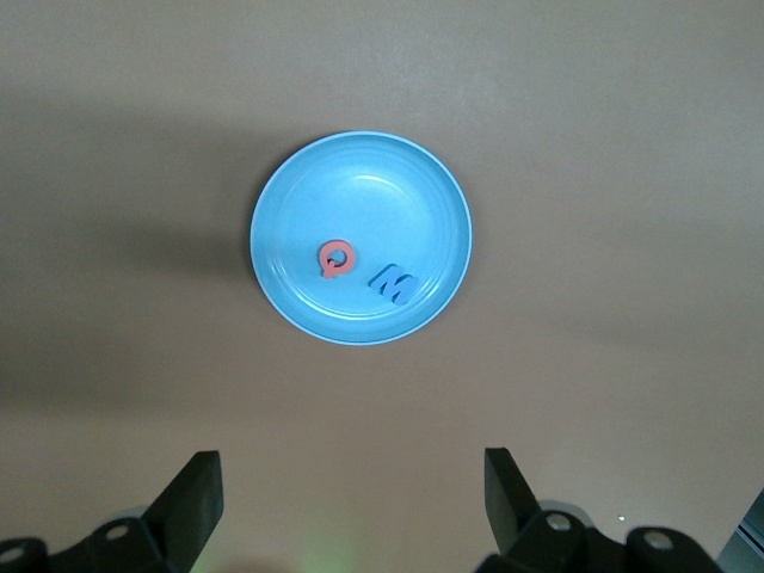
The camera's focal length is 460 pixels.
Question: Ignore everything else; how wide is the blue plate at [373, 191]?
Options: 19.5 cm | 36.6 cm
Answer: 19.5 cm

Question: Quick one: depth of the blue plate at [373, 191]?
Options: 41.5 cm | 20.9 cm
Answer: 41.5 cm

